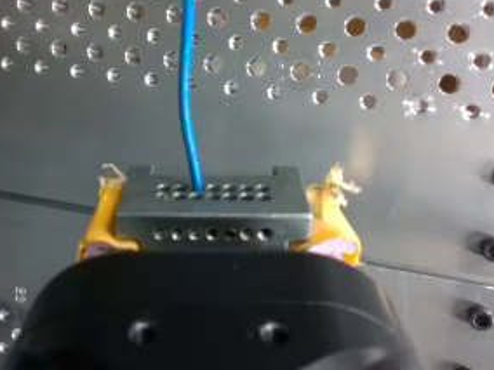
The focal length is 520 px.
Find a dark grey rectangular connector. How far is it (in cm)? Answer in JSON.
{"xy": [249, 214], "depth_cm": 11.1}
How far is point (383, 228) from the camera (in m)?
0.231
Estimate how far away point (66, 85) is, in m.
0.268
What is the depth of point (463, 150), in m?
0.217
